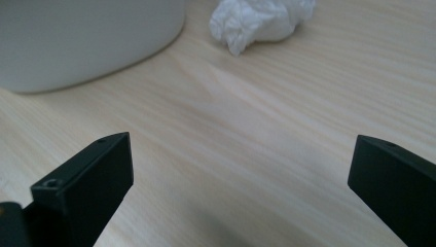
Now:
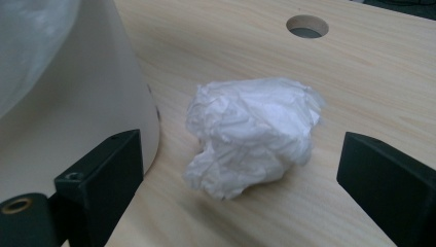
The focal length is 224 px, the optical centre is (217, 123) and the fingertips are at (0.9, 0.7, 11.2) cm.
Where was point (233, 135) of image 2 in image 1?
out of view
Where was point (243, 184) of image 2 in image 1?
[259, 20]
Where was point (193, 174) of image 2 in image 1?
[219, 15]
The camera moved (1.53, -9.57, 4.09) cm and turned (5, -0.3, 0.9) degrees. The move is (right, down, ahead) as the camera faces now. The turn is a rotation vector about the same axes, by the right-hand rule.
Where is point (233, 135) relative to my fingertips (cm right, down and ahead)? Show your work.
In image 1: out of view, so can't triangulate
Depth by eye ≈ 12.3 cm
Right of the camera = (x - centre x) · depth / focal length = (233 - 217) · 12.3 / 224 = 0.9 cm
Down from the camera = (y - centre y) · depth / focal length = (135 - 123) · 12.3 / 224 = 0.7 cm
Offset = (right, down, depth) - fingertips = (0.9, 0.7, 12.3) - (0.9, 0.7, 11.2) = (0.0, 0.0, 1.1) cm
Would the fingertips close on that exact spot? maybe
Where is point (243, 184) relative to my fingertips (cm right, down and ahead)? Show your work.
In image 1: (259, 20)
Lens distortion: small
Corrected for the turn = (259, 20) rotated by (-5, 0.3, -0.9) degrees = (257, 42)
Disparity in y = 42 - 184 = -142 px
Pixels from centre = 42 - 123 = -81 px
Depth = (focal length · move down - pixels from centre · move ahead) / disparity = (224 · (-9.57) - (-81) · 4.09) / (-142) = (-2143.68 - (-331.29)) / (-142) = -1812.39 / (-142) = 12.8 cm
Right of the camera = (x - centre x) · depth / focal length = (243 - 217) · 12.8 / 224 = 1.5 cm
Down from the camera = (y - centre y) · depth / focal length = (184 - 123) · 12.8 / 224 = 3.5 cm
Offset = (right, down, depth) - fingertips = (1.5, 3.5, 12.8) - (0.9, 0.7, 11.2) = (0.6, 2.8, 1.6) cm
Would the fingertips close on that exact spot? no
